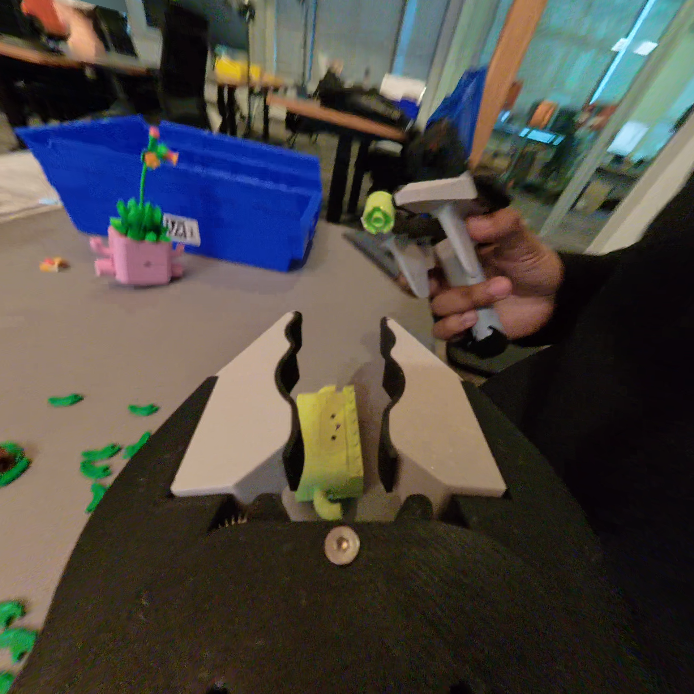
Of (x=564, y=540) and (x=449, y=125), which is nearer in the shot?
(x=564, y=540)

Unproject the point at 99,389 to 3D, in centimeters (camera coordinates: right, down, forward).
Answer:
(-18.2, 3.2, 21.4)

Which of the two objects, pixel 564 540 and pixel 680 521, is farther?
pixel 680 521

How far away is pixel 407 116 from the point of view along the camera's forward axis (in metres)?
1.262

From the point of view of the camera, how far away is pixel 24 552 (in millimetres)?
143

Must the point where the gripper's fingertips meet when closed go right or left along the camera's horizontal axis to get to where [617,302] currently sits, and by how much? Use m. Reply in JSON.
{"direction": "right", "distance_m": 0.165}

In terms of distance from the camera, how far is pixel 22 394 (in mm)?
200

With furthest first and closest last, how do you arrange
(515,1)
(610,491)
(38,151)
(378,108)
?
(515,1)
(378,108)
(38,151)
(610,491)

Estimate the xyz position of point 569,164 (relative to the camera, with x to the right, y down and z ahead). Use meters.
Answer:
(3.300, -2.710, 4.326)

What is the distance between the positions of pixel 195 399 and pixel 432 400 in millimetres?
69

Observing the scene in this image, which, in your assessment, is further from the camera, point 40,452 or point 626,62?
point 626,62

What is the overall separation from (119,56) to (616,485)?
351.8cm

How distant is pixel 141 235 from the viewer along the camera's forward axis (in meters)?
0.276

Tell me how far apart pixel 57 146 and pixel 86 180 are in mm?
32

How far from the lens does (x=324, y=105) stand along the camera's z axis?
1.306 meters

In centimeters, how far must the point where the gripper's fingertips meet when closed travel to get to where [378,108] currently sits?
149.4

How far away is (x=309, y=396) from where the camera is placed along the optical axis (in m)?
0.202

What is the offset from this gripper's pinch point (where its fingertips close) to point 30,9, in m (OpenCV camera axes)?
(-2.041, -2.167, 1.727)

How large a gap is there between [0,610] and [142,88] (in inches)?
110.29

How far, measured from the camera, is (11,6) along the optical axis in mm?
1360

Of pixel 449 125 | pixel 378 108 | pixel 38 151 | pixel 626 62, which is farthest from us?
pixel 626 62

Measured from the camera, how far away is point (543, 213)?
412.5 cm

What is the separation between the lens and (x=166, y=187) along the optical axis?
31.7 cm

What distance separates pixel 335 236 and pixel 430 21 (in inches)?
271.67

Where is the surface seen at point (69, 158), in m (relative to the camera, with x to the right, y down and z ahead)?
(-0.287, -0.195, 0.301)

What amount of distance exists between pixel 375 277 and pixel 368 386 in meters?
0.211

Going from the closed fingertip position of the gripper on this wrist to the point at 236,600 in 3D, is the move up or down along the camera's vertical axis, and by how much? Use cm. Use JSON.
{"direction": "down", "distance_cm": 5.3}
